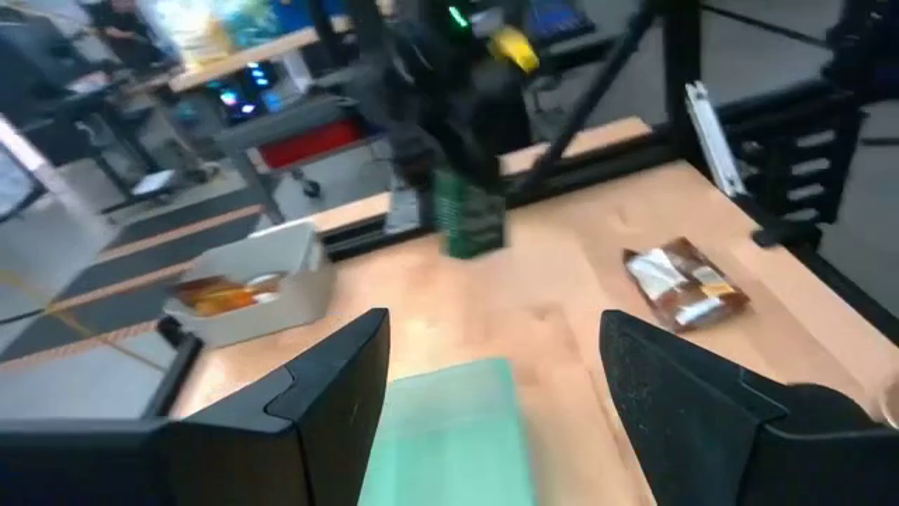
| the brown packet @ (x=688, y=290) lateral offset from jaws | 21.8 centimeters right |
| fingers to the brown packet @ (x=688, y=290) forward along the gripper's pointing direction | 30.8 centimeters |
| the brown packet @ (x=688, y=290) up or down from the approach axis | down |
